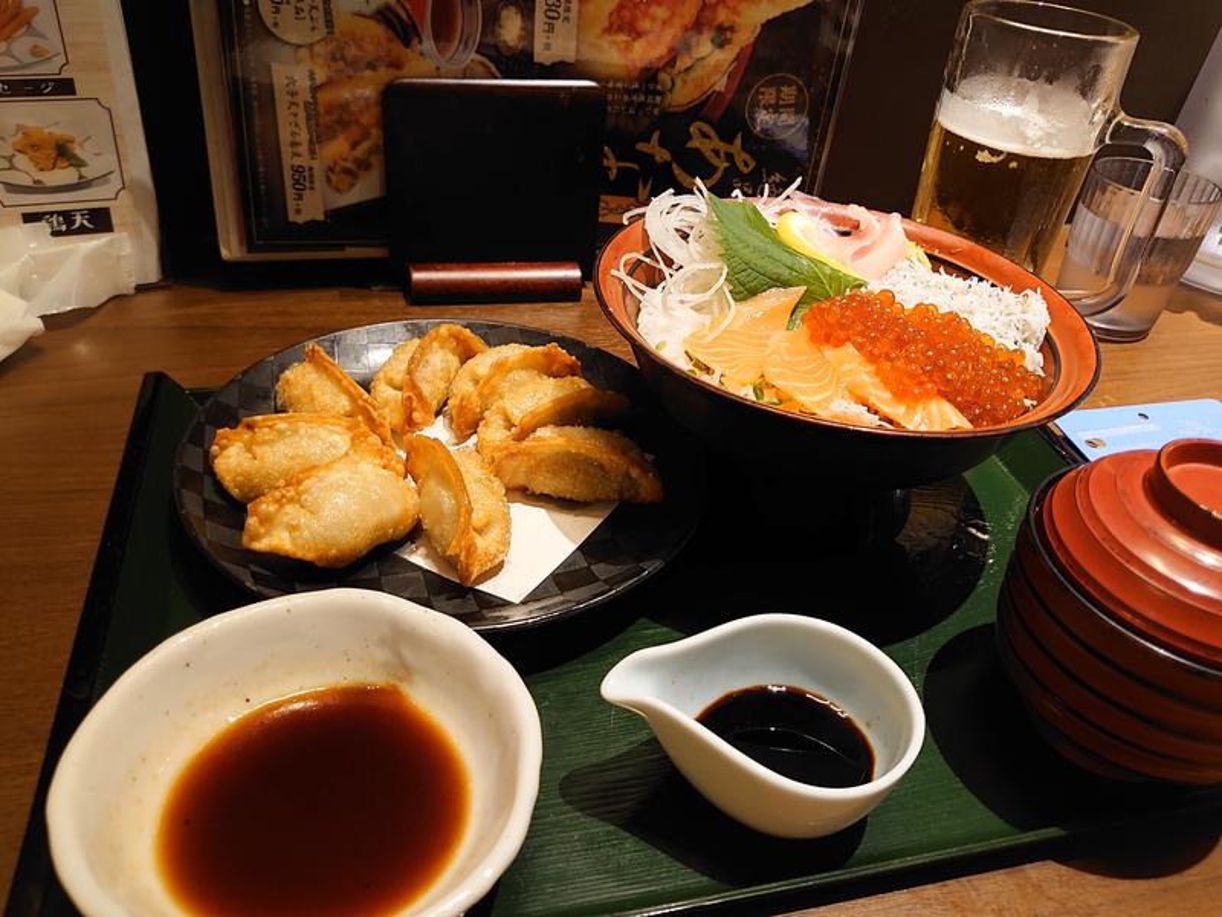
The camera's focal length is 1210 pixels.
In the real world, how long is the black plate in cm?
Approx. 21.5 cm

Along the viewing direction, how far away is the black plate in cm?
Approx. 48.2 cm

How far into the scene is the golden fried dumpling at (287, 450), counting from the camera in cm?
Approx. 50.7 cm

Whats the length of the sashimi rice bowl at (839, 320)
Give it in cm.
Approx. 22.3 cm

